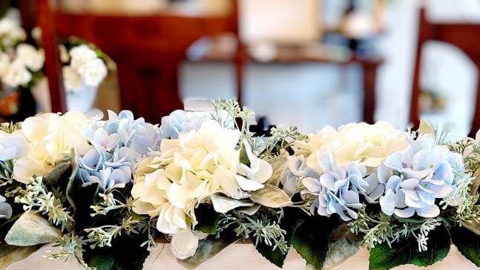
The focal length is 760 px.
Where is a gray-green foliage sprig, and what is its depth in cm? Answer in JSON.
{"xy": [44, 202], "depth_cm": 88.0}
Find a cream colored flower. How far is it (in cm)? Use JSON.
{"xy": [194, 179], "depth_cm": 88.0}
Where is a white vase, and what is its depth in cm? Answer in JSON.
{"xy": [73, 97], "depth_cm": 165.5}
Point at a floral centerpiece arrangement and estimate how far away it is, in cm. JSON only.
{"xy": [31, 57], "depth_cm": 162.0}
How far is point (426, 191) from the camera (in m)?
0.88
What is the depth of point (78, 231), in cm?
91.6
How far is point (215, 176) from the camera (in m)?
0.88
